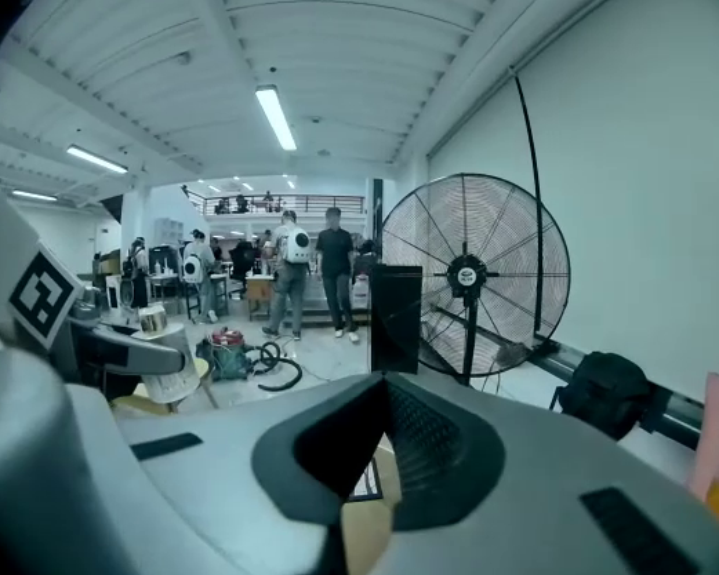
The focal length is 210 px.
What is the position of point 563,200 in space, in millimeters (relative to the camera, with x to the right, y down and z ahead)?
(1235, -512, 839)

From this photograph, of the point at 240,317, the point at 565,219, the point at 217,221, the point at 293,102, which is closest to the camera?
the point at 565,219

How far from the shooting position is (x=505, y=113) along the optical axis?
113.5 centimetres

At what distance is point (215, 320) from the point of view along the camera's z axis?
3.324 m

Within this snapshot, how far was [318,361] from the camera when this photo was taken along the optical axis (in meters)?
2.346

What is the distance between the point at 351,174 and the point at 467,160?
8.818ft

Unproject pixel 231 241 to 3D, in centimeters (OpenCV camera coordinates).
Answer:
(-328.5, -109.4, 484.7)

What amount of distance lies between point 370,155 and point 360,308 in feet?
9.897

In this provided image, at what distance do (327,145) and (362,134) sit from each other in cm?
71.4

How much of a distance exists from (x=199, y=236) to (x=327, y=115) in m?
2.859

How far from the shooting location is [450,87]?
144.5 centimetres

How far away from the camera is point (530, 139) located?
0.971 metres

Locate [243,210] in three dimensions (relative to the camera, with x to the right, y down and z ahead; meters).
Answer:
(-2.981, -1.891, 4.772)

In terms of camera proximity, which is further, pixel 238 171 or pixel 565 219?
pixel 238 171

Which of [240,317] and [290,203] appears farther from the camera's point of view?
[290,203]

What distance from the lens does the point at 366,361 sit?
2331mm

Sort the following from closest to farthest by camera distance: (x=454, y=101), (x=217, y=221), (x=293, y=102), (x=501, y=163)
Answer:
1. (x=501, y=163)
2. (x=454, y=101)
3. (x=293, y=102)
4. (x=217, y=221)

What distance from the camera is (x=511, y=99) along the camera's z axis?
3.352ft

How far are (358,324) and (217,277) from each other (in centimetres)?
274.1

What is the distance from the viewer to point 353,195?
205.86 inches

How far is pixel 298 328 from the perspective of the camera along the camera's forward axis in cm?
301.1

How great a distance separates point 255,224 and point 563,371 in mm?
5929
